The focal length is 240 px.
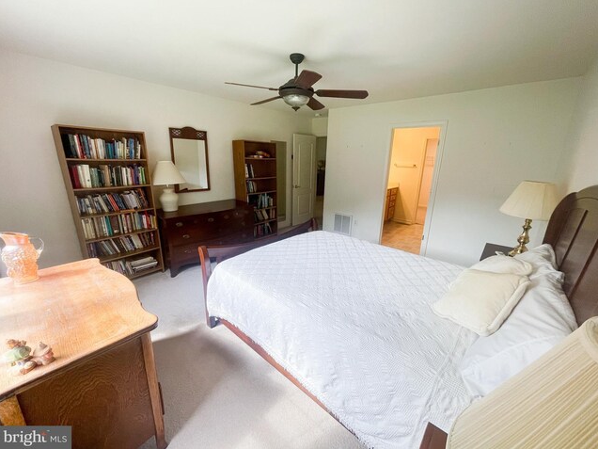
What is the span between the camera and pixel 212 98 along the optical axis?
341 centimetres

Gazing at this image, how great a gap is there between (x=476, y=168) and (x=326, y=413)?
319 centimetres

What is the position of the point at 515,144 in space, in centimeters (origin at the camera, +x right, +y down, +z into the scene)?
(249, -92, 275)

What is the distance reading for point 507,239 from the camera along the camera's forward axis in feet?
9.80

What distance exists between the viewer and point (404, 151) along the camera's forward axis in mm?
5308

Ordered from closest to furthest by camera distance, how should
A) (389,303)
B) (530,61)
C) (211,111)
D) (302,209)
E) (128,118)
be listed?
(389,303) < (530,61) < (128,118) < (211,111) < (302,209)

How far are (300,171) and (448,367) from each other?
14.0 ft

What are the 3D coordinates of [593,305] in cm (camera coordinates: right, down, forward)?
(103, 28, 84)

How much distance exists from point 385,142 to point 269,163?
1.94 metres

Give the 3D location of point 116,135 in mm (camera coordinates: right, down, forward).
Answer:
(-2010, -983, 2637)

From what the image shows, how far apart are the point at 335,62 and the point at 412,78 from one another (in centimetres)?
95

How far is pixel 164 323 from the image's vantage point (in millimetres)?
2137

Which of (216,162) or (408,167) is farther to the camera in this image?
(408,167)

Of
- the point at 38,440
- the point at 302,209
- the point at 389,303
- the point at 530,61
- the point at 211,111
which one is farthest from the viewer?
the point at 302,209

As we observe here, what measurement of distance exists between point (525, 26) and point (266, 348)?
8.62ft

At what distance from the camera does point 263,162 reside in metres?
4.25

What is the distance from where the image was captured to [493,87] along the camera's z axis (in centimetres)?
274

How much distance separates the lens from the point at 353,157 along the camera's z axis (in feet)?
13.3

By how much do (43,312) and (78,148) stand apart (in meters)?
1.95

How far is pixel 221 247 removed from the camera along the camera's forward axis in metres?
2.05

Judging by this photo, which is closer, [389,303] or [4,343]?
[4,343]

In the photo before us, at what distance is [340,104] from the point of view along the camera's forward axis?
3808mm

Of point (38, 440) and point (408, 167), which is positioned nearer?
point (38, 440)
